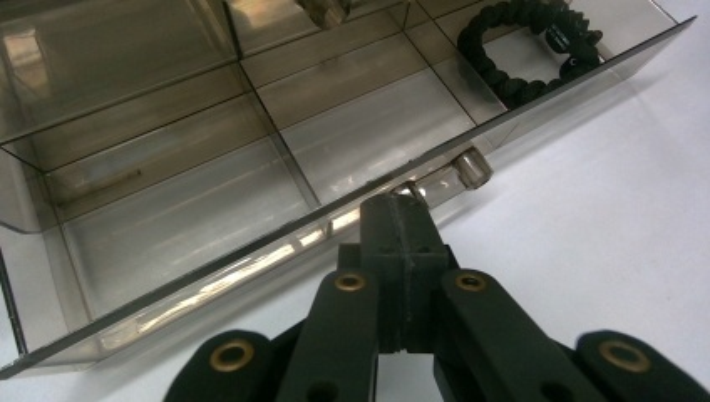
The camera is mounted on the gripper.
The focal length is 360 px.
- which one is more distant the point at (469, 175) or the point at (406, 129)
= point at (406, 129)
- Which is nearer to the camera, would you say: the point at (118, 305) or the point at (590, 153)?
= point at (118, 305)
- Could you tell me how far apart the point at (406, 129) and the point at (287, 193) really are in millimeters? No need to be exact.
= 53
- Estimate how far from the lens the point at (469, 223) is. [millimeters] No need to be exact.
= 131
